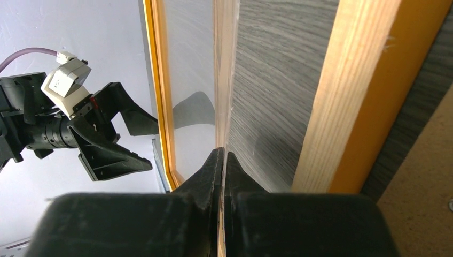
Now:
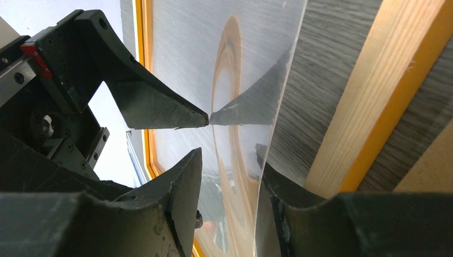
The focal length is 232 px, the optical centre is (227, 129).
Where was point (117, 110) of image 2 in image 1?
hidden
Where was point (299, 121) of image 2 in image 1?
[285, 124]
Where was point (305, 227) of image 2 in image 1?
on the gripper
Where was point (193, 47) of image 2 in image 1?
[195, 54]
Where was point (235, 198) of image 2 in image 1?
hidden
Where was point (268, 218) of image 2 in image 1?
on the gripper
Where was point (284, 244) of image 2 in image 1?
on the gripper
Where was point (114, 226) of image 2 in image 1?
on the gripper
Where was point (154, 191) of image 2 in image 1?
on the gripper
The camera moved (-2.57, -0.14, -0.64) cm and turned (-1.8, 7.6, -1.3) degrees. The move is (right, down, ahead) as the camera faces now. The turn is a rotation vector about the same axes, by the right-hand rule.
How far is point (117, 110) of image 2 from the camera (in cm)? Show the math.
Match in image 1: hidden, so can't triangulate
Estimated depth ~ 67.1 cm
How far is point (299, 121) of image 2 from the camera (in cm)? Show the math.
Match in image 1: (285, 124)
Lens distortion: small
Without the rotation = (285, 124) rotated by (1.8, -7.6, 1.3) degrees = (253, 118)
Shift in x = 253 - 299 = -46 px
Pixels from centre = 253 - 227 = 26 px
Depth = (focal length * move right - pixels from centre * move ahead) / shift = (232 * (-2.57) - 26 * (-0.64)) / (-46) = (-596.24 - (-16.64)) / (-46) = -579.6 / (-46) = 12.6 cm
